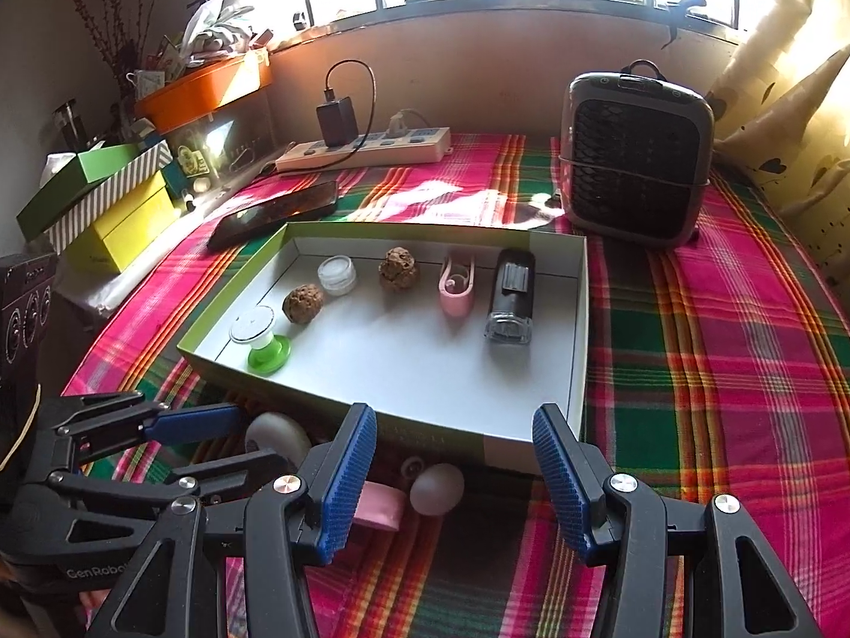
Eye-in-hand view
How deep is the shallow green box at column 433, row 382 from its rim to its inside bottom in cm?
around 3.5 cm
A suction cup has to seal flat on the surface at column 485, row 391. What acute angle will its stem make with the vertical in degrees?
around 0°
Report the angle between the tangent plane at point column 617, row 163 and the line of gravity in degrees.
around 9°
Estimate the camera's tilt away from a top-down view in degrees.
around 45°
